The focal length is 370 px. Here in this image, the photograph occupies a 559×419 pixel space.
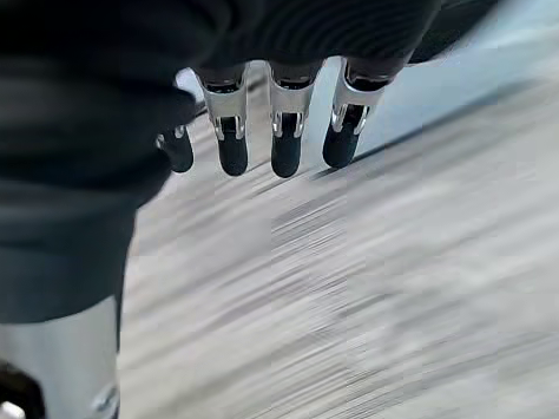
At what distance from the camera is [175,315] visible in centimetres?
82.6

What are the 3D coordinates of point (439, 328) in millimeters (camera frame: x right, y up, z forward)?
(270, -203, 629)

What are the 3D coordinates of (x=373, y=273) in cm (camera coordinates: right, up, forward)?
(18.5, -12.8, 73.9)

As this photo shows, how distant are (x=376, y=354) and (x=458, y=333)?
135 millimetres

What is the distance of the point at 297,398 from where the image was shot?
2.032ft

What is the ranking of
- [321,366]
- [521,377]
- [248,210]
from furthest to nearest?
1. [248,210]
2. [321,366]
3. [521,377]

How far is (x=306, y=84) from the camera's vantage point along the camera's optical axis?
0.150 m

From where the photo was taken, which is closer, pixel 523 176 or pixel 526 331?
pixel 526 331

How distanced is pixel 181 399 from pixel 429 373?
0.461 metres

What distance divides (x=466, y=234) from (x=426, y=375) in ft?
0.949

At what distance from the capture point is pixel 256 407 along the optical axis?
0.629 m

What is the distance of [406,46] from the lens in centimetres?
8.8

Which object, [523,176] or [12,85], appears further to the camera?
[523,176]

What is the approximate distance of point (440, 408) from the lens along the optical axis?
54.8 centimetres

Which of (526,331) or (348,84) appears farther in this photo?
(526,331)

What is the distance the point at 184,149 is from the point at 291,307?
2.053 ft

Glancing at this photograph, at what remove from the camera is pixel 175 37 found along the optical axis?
0.202ft

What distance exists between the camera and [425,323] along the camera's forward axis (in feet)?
2.104

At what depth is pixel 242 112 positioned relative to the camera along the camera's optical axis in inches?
6.56

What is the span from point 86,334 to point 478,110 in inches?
41.33

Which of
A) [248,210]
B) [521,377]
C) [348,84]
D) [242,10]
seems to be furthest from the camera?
[248,210]

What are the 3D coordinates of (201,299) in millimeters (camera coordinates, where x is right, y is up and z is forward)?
(-183, -209, 835)

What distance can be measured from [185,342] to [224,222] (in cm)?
33.4
